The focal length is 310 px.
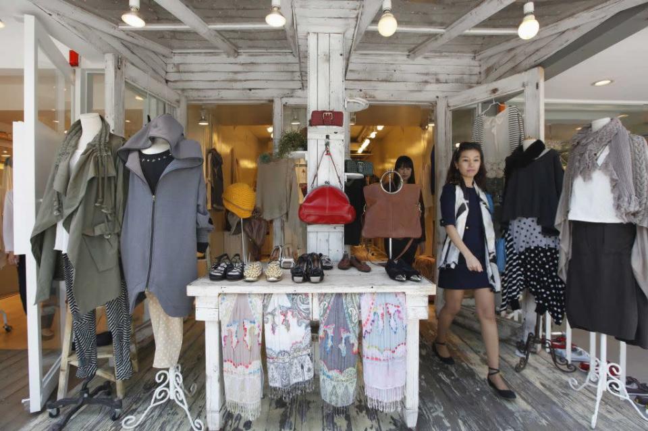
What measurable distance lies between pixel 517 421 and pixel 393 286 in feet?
3.98

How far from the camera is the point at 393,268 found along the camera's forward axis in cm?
205

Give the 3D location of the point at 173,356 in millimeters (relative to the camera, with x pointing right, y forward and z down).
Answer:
(-982, 2029, 921)

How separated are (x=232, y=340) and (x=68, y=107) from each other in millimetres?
2566

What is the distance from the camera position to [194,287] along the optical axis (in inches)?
72.9

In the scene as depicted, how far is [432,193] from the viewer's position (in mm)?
4105

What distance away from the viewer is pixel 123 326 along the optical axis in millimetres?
2115

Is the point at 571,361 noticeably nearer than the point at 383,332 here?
No

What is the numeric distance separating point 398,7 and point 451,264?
2317 millimetres

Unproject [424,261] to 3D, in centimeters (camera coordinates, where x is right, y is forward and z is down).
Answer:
(147, 456, 68)

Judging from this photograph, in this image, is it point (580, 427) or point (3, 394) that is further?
point (3, 394)

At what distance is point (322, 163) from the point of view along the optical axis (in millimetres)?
2533

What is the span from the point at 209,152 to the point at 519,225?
12.2ft

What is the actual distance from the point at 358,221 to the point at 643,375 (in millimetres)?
2704

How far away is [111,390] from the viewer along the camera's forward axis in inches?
91.5

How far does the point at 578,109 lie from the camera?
4.45 meters

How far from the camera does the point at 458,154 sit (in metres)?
2.42

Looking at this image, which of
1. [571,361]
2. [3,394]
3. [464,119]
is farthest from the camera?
[464,119]

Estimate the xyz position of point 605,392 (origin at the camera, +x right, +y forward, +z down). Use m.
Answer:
(2.10, 2.32, 1.32)

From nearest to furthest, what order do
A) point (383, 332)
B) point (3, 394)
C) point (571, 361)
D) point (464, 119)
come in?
point (383, 332)
point (3, 394)
point (571, 361)
point (464, 119)

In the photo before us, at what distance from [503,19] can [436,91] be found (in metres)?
0.98

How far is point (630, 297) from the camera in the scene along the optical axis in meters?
1.90

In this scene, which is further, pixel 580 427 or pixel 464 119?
pixel 464 119
